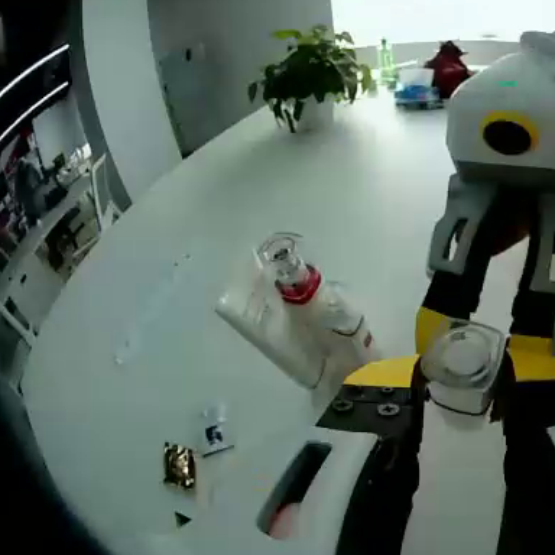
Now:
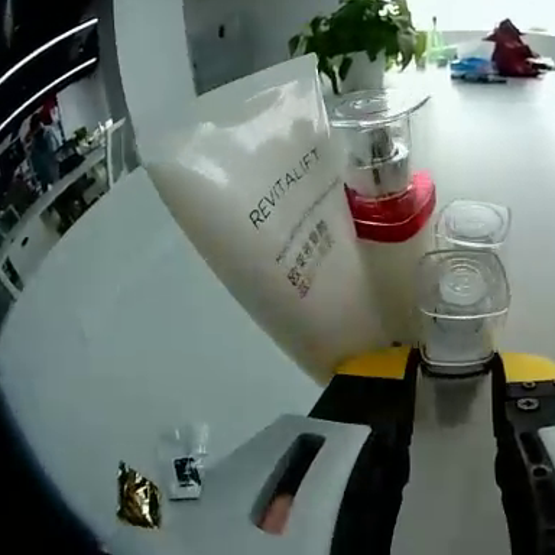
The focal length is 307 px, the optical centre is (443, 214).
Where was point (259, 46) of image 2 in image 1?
[225, 68]
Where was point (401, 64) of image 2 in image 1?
[348, 99]
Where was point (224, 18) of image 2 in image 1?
[190, 42]
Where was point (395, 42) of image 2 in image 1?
[339, 83]
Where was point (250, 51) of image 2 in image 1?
[217, 73]
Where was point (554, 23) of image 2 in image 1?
[505, 29]
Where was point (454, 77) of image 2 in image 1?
[398, 104]
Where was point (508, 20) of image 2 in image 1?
[449, 43]
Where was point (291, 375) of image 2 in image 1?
[269, 369]
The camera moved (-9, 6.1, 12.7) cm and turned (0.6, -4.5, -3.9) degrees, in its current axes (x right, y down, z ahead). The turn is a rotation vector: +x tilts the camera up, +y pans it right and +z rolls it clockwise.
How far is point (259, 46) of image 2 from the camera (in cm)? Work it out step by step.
Match in image 1: (225, 68)
Lens distortion: too large to triangulate
Estimated depth ≈ 218.8 cm
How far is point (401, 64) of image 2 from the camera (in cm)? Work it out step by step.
Match in image 1: (348, 99)
Lens distortion: too large to triangulate
Estimated depth ≈ 85.1 cm
